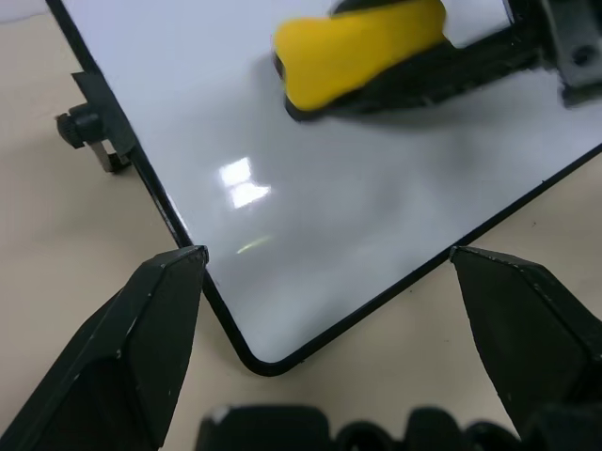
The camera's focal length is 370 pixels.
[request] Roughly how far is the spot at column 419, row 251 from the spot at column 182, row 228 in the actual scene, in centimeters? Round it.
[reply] It's about 10 cm.
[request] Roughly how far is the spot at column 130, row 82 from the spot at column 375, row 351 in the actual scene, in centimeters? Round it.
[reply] It's about 14 cm.
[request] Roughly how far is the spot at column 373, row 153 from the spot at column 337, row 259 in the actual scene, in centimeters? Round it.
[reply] It's about 5 cm.
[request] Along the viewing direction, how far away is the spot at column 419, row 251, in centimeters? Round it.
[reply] Roughly 16 cm from the viewpoint.
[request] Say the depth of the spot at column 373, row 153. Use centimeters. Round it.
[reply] Its depth is about 16 cm.
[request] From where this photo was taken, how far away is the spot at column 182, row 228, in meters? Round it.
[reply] Its depth is about 0.13 m.
